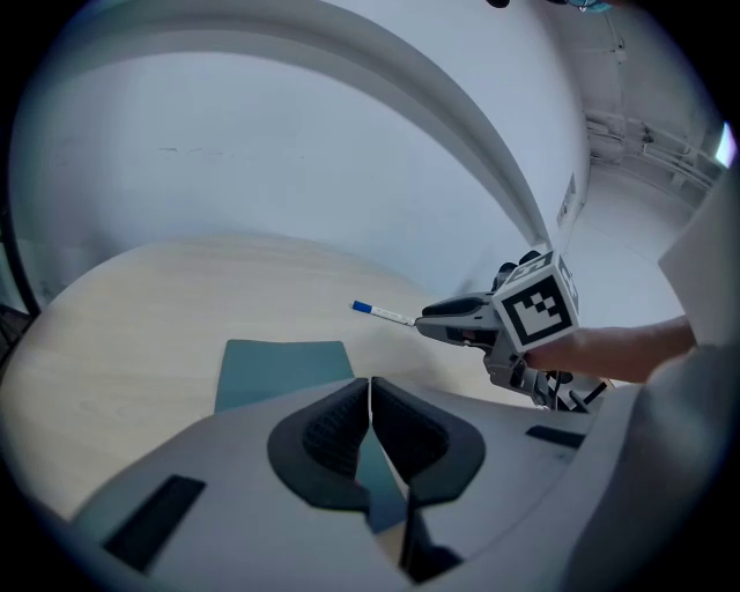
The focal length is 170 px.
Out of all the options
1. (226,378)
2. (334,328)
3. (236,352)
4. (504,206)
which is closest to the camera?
(226,378)

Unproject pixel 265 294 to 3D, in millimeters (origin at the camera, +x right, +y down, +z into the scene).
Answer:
(-196, -1, 296)

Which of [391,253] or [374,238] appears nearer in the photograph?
[374,238]

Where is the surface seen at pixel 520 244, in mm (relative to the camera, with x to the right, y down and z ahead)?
(1455, -490, 1356)

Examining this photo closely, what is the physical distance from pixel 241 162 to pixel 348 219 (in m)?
0.43

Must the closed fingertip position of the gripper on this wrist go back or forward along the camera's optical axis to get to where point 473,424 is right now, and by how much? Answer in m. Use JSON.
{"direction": "back", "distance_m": 0.061}

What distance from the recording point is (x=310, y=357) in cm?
20.9

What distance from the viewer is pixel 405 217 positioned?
0.76 meters

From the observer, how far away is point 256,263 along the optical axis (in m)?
0.37

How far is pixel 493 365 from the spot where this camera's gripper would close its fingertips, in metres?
0.15

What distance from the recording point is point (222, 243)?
387 mm

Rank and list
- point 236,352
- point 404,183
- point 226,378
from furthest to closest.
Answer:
point 404,183 > point 236,352 > point 226,378

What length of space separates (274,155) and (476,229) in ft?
3.73

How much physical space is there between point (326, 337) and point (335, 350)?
43 mm

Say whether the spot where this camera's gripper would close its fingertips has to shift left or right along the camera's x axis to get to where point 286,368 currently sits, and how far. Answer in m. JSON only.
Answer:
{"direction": "left", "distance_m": 0.107}

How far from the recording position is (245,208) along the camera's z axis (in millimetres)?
484

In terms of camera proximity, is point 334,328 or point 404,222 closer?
point 334,328

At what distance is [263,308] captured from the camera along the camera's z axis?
266mm

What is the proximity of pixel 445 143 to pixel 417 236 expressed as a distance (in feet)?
1.51

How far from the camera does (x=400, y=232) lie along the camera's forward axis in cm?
79.2

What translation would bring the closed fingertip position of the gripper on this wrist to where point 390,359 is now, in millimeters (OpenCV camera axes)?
(24, 53, 169)

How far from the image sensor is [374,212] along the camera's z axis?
2.240ft

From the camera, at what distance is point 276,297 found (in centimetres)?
30.1

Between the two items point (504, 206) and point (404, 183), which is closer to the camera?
point (404, 183)

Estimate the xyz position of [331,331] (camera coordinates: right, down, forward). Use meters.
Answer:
(-0.066, 0.061, 0.284)

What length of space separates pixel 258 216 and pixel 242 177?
0.14 m

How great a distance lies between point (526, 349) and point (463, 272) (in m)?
1.20
